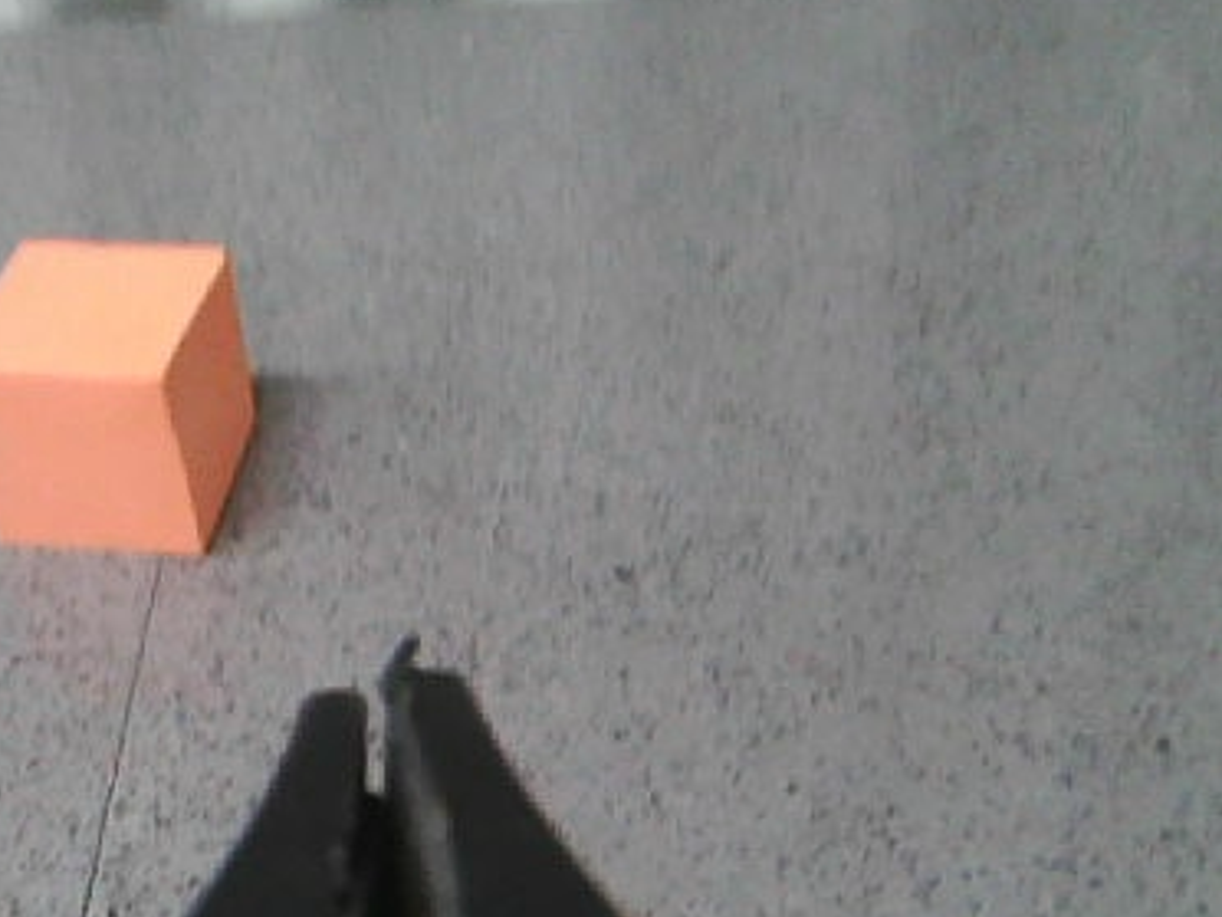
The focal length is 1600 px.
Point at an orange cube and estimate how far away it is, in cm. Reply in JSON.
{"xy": [100, 366], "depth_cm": 40.7}
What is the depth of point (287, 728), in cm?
38.4
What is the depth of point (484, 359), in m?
0.491
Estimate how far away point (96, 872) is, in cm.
35.6
